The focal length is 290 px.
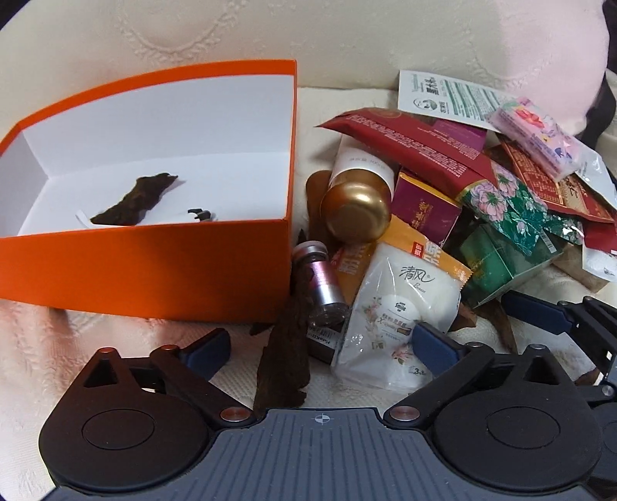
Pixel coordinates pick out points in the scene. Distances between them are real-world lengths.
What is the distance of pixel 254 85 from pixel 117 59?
202mm

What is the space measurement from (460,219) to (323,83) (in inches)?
8.46

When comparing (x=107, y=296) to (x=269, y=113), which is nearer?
(x=107, y=296)

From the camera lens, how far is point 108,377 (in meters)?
0.076

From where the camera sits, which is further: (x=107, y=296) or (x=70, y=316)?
(x=70, y=316)

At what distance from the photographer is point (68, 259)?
3.96 inches

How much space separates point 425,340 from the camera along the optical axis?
11.1 centimetres

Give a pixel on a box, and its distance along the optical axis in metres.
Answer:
(154,265), 0.108 metres

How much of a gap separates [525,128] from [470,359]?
18.4 centimetres

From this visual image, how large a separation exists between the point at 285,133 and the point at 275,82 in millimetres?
47

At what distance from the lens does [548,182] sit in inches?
6.11

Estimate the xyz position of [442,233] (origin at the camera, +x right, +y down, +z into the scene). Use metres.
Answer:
(0.076, -0.016, 0.163)

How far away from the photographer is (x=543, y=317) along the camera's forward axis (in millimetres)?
133

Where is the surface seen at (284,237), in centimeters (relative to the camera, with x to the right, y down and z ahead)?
(-1.1, -0.8, 9.8)

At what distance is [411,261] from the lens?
14.1cm

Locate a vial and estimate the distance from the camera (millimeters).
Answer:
(322, 285), 132 millimeters

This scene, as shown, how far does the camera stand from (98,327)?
15.5 cm

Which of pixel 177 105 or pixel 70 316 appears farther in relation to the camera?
pixel 177 105

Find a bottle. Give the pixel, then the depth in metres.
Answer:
[359, 200], 0.144 metres

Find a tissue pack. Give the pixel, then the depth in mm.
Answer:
(401, 308), 133 mm

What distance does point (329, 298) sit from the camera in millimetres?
128
